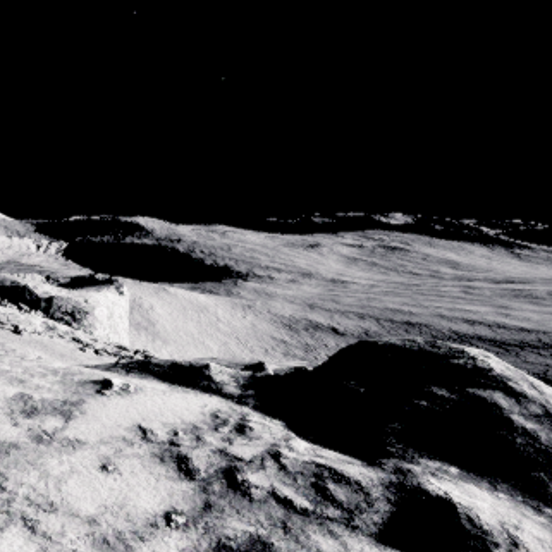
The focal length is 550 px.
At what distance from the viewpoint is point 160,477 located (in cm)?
653

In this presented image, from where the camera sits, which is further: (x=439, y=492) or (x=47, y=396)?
(x=47, y=396)

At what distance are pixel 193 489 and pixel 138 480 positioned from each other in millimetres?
655

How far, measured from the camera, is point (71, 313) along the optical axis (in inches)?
1809

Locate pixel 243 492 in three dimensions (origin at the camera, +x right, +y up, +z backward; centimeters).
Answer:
(-45, -255, -661)

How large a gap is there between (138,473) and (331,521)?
7.43 ft

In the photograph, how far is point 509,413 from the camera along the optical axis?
9.93 m

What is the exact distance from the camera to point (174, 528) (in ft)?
18.7

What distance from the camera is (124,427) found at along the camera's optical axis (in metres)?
7.53

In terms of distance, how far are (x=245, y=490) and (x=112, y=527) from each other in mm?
1766

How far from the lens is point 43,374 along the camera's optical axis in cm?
912

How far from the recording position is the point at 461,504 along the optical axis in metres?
7.22

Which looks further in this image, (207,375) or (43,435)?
(207,375)

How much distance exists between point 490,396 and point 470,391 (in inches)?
12.8

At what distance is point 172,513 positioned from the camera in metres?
5.92

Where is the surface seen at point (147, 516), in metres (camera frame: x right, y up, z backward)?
(-1.39, -2.53, -5.71)

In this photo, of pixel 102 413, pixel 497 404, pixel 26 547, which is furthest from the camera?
pixel 497 404

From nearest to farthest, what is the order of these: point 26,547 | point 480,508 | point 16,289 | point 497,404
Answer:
point 26,547
point 480,508
point 497,404
point 16,289

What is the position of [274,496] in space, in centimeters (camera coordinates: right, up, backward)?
(-9, -261, -673)

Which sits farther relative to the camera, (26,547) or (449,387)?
(449,387)

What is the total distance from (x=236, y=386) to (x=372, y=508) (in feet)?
14.7

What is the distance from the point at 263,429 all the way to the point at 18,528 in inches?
167

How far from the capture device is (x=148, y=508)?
5849 mm
